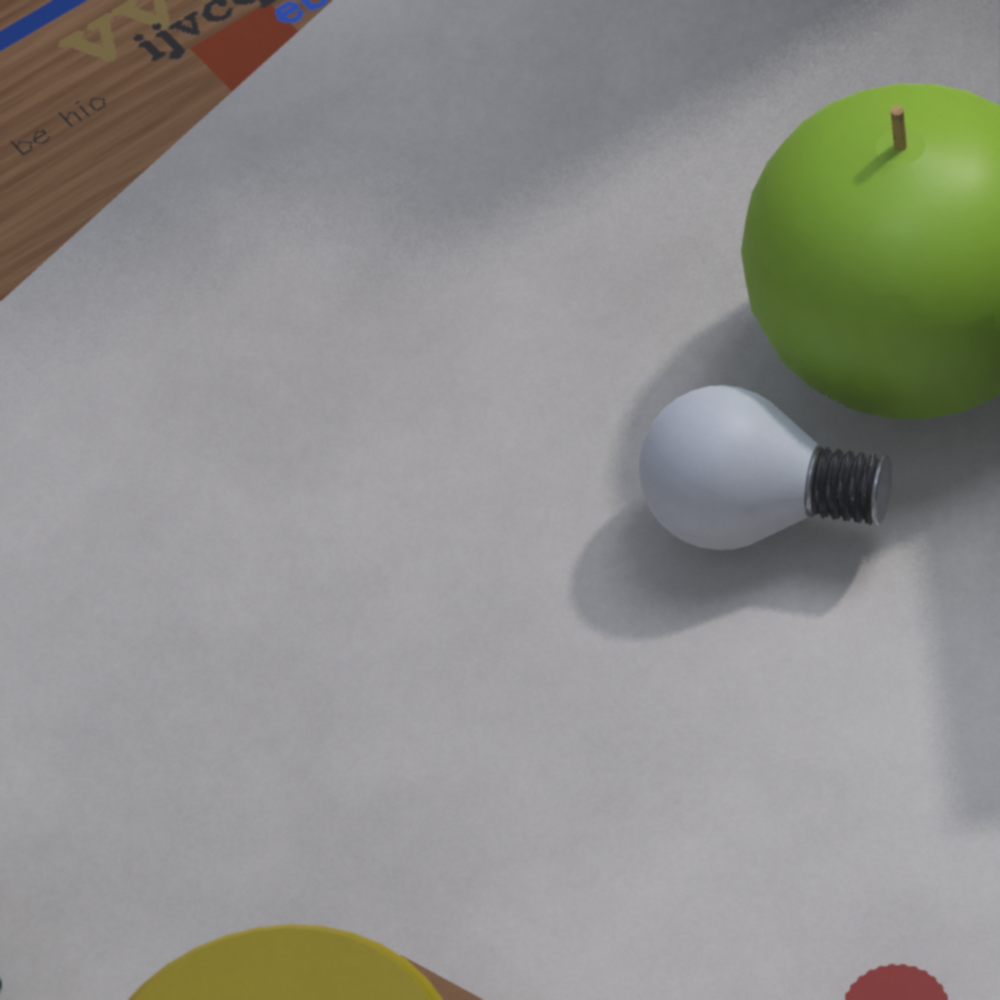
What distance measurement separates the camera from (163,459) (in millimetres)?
897

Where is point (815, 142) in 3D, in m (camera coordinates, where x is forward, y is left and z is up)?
(0.848, -0.061, 0.069)

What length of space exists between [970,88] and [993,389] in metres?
0.10

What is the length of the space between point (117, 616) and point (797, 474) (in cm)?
13.9

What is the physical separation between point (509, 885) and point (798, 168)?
0.15 metres

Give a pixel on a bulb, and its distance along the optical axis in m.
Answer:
(749, 471), 0.840 m

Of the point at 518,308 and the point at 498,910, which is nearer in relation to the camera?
the point at 498,910

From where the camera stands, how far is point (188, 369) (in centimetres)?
91.1

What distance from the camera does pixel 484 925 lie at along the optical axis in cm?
81.8

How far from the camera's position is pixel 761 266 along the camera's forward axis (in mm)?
850

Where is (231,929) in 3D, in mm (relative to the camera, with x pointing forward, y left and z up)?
(825, 50, -80)

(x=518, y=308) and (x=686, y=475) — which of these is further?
(x=518, y=308)

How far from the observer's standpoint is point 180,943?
824mm

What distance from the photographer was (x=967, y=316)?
83.5 centimetres

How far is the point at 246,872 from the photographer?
2.730 feet

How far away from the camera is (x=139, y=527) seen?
887 mm

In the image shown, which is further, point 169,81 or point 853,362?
point 169,81

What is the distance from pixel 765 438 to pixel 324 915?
0.405 feet
